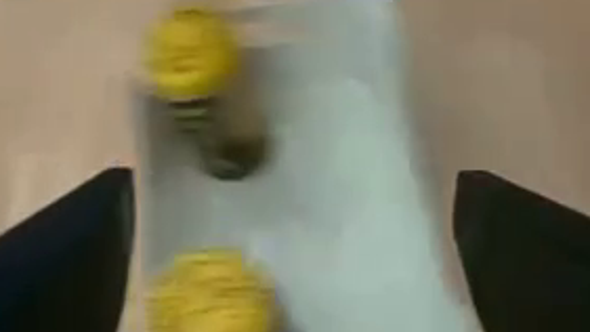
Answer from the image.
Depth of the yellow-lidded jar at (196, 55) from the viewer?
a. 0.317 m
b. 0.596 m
a.
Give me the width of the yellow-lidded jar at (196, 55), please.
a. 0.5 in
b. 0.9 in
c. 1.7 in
c.
